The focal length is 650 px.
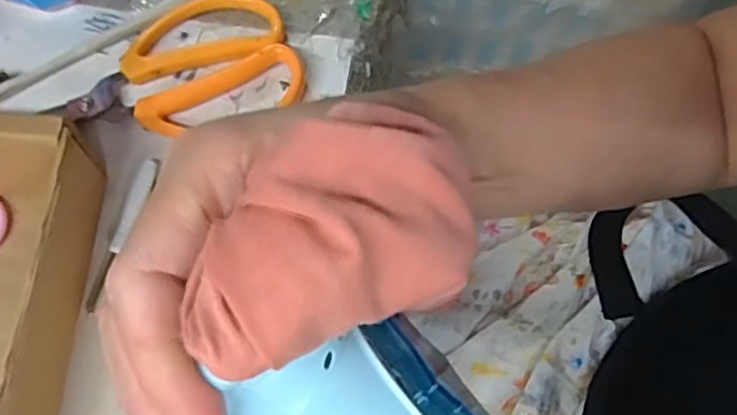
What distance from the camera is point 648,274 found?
456 millimetres

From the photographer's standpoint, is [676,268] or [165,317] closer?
[165,317]

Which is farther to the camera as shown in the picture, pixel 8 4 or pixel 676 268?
pixel 676 268

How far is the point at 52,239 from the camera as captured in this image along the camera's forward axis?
0.28 m

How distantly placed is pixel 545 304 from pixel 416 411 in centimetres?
30.0

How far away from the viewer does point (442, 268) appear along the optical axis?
6.35 inches

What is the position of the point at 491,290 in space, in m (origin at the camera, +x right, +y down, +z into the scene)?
(0.086, 0.058, 0.452)

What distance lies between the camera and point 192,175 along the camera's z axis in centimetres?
16.2

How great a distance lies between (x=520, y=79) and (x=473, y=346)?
24.1cm

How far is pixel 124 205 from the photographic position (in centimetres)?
33.9

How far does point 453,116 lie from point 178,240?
0.330ft

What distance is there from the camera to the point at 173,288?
0.15 meters

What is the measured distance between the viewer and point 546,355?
1.406 feet

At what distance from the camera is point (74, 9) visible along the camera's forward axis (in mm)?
391

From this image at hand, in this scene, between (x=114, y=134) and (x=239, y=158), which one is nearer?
(x=239, y=158)

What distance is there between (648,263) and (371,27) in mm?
256

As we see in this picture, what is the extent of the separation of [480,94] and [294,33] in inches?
7.52

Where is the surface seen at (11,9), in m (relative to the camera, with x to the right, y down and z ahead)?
(-0.215, -0.119, 0.390)

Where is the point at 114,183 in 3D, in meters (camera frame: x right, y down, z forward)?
(-0.135, -0.013, 0.344)

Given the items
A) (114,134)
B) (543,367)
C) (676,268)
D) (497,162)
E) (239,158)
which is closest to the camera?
(239,158)

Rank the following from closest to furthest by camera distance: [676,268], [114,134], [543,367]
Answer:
[114,134]
[543,367]
[676,268]

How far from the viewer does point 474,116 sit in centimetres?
22.2

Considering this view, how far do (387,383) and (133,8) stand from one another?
324mm
